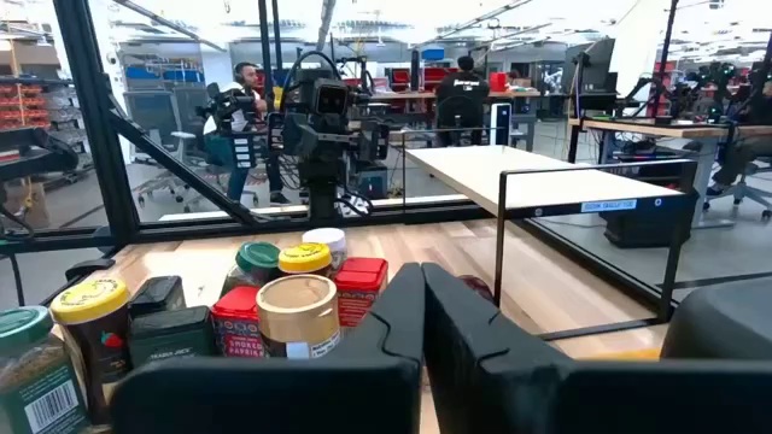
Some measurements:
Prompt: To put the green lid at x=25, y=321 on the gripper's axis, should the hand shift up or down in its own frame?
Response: down

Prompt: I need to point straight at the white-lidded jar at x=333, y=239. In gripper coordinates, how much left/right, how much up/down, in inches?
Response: 2.6 to the left, then 4.5 down

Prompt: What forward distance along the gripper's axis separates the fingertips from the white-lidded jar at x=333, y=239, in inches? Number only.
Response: 11.2

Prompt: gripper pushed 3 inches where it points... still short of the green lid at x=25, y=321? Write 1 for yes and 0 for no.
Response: 1

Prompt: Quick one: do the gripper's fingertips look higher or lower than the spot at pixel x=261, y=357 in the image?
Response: higher

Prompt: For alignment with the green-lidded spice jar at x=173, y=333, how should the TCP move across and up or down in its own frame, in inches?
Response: 7.1 to the left, then 5.6 down

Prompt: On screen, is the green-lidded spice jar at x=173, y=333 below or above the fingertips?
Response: below

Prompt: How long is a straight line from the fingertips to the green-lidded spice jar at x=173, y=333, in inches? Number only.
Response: 11.0

